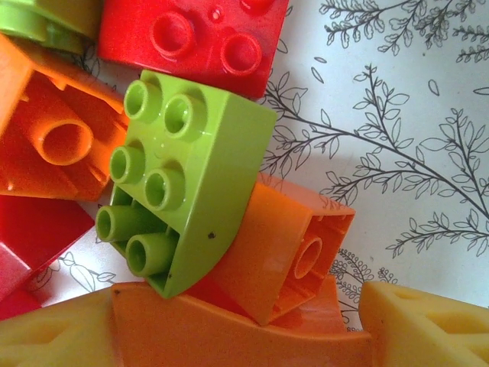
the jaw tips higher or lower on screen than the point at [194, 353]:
Higher.
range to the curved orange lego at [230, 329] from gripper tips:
2.1 cm.
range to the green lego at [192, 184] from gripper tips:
4.9 cm.
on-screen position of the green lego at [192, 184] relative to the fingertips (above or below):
Above.
